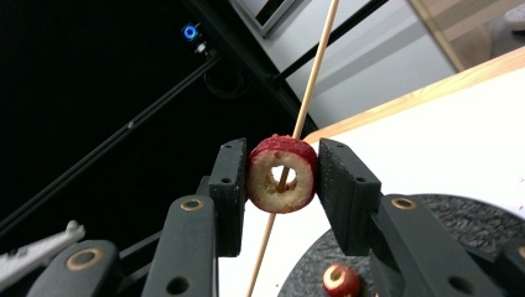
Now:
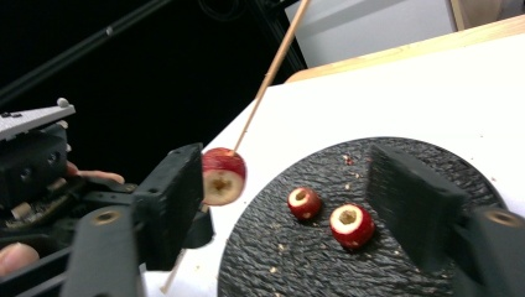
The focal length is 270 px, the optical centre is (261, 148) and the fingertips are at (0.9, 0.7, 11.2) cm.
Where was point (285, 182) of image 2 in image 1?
[316, 258]
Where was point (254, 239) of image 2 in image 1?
out of view
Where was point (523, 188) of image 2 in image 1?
out of view
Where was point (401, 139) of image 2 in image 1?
[433, 195]
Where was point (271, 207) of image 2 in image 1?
[306, 290]
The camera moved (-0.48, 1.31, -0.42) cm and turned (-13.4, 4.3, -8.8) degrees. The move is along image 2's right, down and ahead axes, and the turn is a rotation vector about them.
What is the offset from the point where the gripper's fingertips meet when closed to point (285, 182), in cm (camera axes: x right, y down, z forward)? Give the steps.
Same point in image 1: (316, 258)
Lens distortion: small, but the shift is too small to rely on once the turn is undone
Estimated depth ≈ 28.8 cm
Right of the camera = (x − centre x) × depth ÷ focal length = (285 − 261) × 28.8 ÷ 270 = 2.6 cm
Down from the camera = (y − centre y) × depth ÷ focal length = (182 − 148) × 28.8 ÷ 270 = 3.6 cm
From the fingertips = (right, down, depth) − fingertips = (2.6, 3.6, 28.8) − (0.9, 0.7, 11.2) = (1.7, 2.9, 17.6) cm
Between the fingers? no
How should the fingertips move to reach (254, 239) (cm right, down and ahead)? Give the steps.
Same point in image 1: out of view, so can't triangulate
Estimated depth ≈ 25.1 cm
Right of the camera = (x − centre x) × depth ÷ focal length = (254 − 261) × 25.1 ÷ 270 = -0.7 cm
Down from the camera = (y − centre y) × depth ÷ focal length = (239 − 148) × 25.1 ÷ 270 = 8.5 cm
From the fingertips = (right, down, depth) − fingertips = (-0.7, 8.5, 25.1) − (0.9, 0.7, 11.2) = (-1.6, 7.8, 13.9) cm
Between the fingers? no
